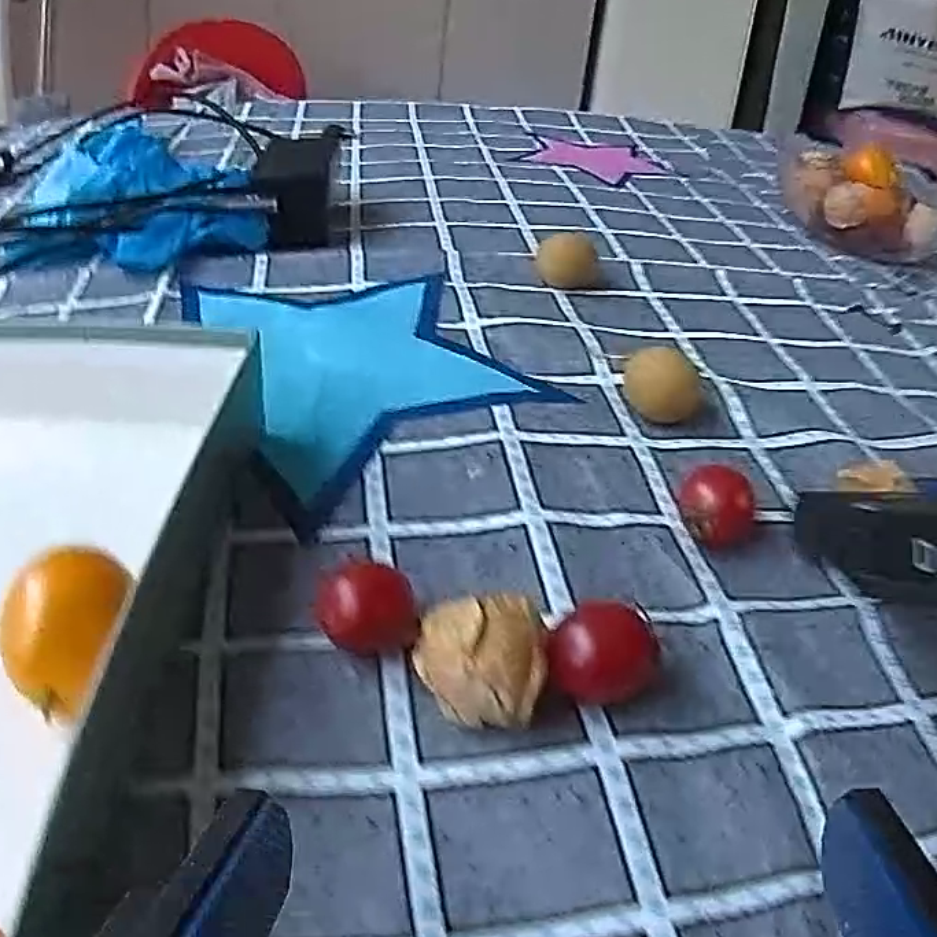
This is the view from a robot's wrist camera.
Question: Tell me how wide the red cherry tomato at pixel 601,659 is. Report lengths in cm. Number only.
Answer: 2.4

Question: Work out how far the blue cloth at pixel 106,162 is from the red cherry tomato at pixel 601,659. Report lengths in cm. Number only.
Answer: 38.6

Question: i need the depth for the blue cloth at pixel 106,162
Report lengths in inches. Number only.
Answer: 14.1

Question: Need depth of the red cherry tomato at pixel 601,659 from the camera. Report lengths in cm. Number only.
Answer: 17.7

